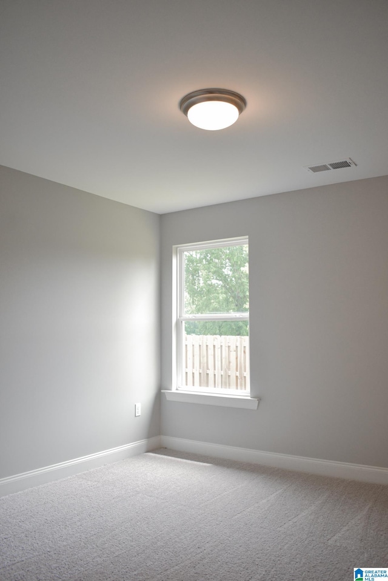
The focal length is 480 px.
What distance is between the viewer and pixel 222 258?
4922mm

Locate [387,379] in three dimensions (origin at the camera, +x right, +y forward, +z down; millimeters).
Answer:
(1562, 3836, 716)

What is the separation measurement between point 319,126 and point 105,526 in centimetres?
285

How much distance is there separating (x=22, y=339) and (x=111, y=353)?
1021mm

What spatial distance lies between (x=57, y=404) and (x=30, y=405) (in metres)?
0.27

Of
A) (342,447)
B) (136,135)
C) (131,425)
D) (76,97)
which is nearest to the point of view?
(76,97)

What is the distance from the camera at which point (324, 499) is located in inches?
136

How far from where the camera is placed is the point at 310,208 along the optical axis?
4285 millimetres

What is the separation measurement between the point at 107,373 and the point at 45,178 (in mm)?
1846

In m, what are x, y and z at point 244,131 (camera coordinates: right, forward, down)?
(0.32, 3.04, -1.02)

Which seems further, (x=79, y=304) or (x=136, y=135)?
(x=79, y=304)

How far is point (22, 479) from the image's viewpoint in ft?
12.0

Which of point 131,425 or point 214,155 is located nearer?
point 214,155

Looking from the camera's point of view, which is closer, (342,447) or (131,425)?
(342,447)

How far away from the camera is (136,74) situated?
2344mm

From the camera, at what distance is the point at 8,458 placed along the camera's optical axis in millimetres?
3584

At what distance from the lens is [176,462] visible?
4.45m

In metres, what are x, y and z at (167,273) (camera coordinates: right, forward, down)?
(-0.29, 5.20, -0.18)

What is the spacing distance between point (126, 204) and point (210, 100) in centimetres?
239

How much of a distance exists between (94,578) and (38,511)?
3.42 ft

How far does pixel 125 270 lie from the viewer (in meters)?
4.79

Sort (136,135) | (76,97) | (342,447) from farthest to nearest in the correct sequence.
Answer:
(342,447), (136,135), (76,97)

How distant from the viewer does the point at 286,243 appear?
441 centimetres
